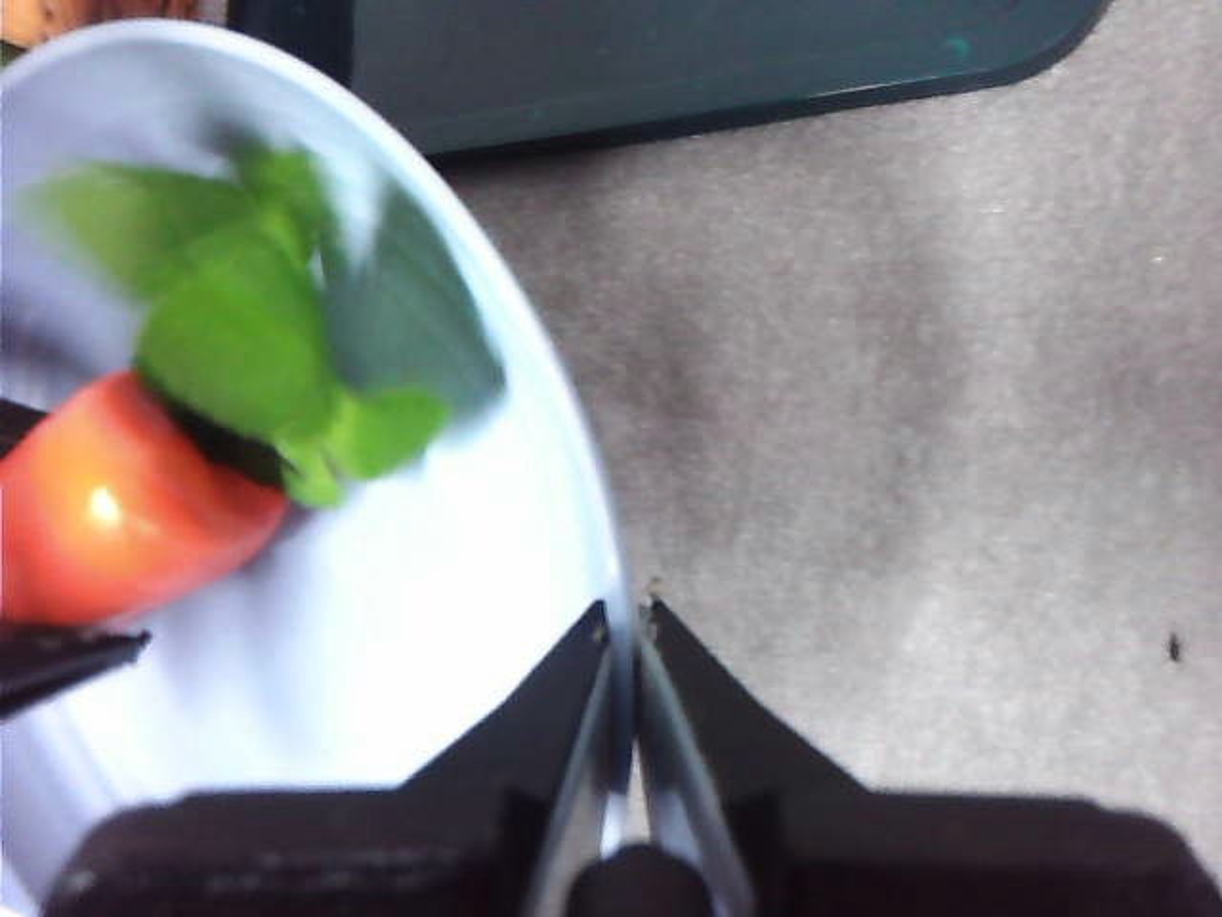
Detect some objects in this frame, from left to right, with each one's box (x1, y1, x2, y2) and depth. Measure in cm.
green basil leaf: [31, 164, 256, 300], 15.9 cm
green basil leaf: [137, 224, 336, 443], 15.1 cm
dark green tray: [231, 0, 1106, 157], 26.0 cm
green basil leaf: [235, 147, 330, 262], 15.4 cm
green basil leaf: [277, 439, 342, 508], 16.5 cm
green basil leaf: [325, 191, 504, 416], 15.4 cm
green basil leaf: [327, 388, 449, 480], 15.4 cm

